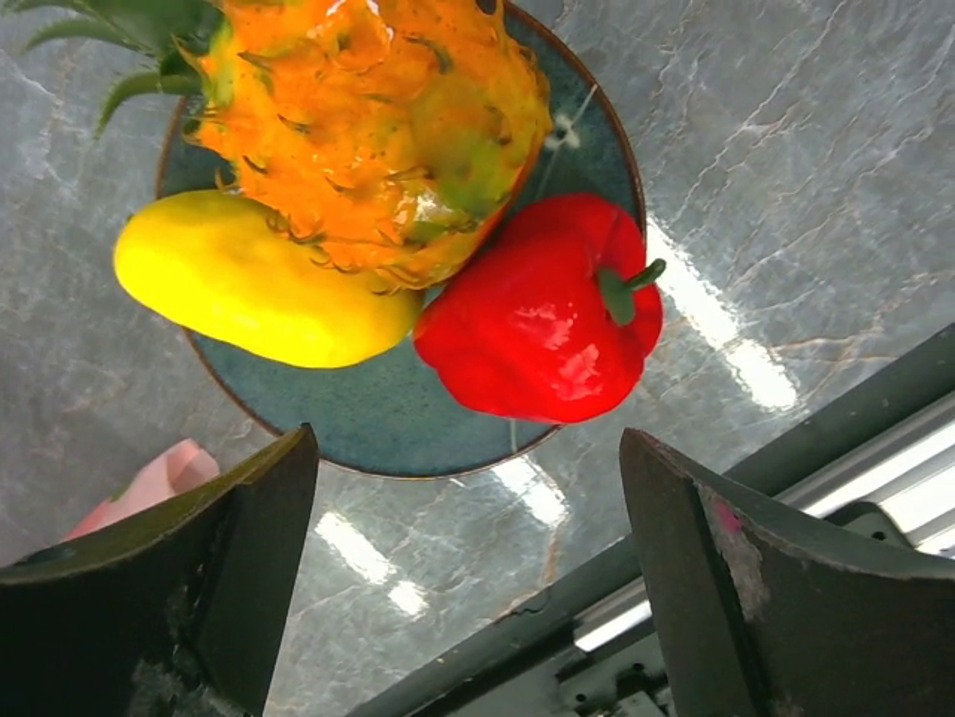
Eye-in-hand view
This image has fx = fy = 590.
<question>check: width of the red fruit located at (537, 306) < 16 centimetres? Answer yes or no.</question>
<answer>yes</answer>
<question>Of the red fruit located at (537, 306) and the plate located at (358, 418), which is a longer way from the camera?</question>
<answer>plate</answer>
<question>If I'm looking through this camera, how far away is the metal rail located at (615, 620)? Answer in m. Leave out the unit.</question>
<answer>0.325</answer>
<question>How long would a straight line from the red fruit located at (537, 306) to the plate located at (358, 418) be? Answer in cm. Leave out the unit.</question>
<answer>13.7</answer>
